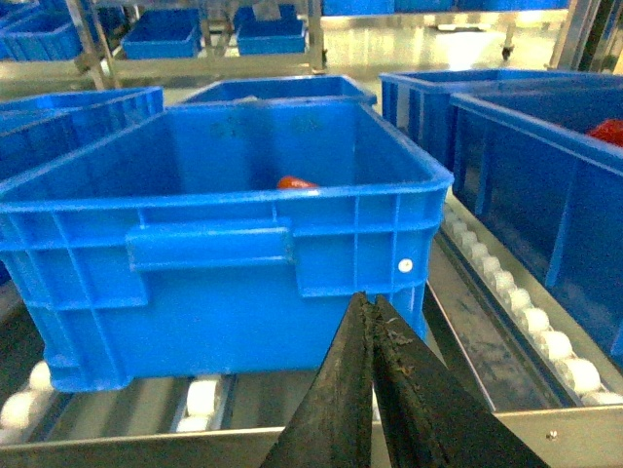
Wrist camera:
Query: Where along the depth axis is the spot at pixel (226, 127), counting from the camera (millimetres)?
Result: about 622 millimetres
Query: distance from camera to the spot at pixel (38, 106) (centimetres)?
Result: about 99.0 centimetres
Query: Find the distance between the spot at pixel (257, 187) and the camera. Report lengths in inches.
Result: about 26.2 inches
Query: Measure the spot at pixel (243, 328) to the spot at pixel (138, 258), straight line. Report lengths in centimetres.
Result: about 9.2 centimetres
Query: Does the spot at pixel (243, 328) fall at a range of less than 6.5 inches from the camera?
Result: nope
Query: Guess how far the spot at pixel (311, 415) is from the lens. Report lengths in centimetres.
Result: about 6.6 centimetres
